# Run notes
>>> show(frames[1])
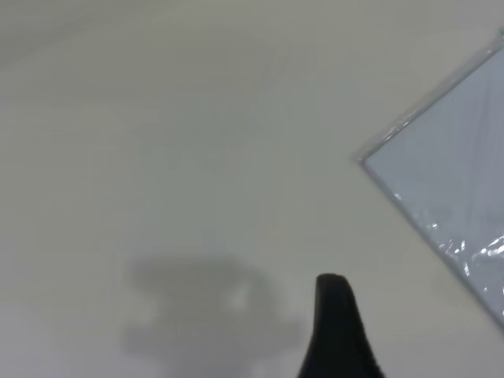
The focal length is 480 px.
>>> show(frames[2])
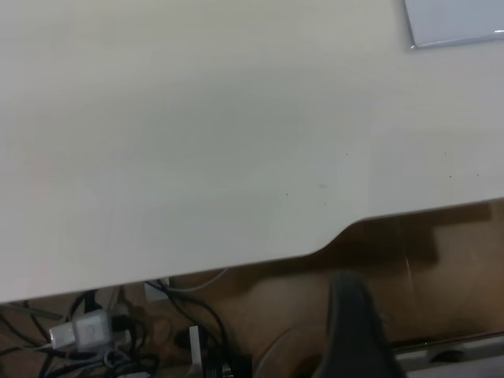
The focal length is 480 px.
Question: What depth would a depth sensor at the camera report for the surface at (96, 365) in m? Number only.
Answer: 1.143

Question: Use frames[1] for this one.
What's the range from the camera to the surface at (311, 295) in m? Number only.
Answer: 0.470

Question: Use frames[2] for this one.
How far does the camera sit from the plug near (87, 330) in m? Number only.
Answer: 1.080

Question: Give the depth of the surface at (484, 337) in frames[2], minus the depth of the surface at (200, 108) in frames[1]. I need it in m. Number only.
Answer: 0.624

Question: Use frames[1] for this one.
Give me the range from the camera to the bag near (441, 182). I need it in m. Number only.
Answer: 0.497

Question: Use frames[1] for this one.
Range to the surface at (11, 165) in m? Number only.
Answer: 0.475

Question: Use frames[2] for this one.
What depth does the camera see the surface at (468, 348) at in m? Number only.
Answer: 1.095

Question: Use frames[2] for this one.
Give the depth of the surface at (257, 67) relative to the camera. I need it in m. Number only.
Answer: 0.479

